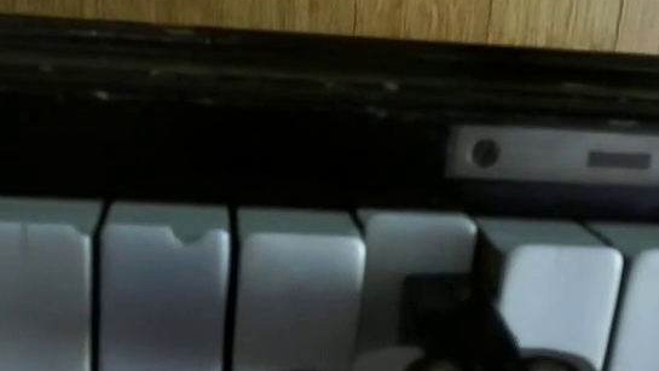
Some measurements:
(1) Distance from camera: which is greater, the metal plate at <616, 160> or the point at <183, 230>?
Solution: The metal plate at <616, 160>
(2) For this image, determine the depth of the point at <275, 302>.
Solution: 16 centimetres
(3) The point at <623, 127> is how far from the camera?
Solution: 18 centimetres
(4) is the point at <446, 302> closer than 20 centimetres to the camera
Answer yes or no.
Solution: Yes
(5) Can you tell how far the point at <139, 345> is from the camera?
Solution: 15 centimetres
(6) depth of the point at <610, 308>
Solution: 17 centimetres
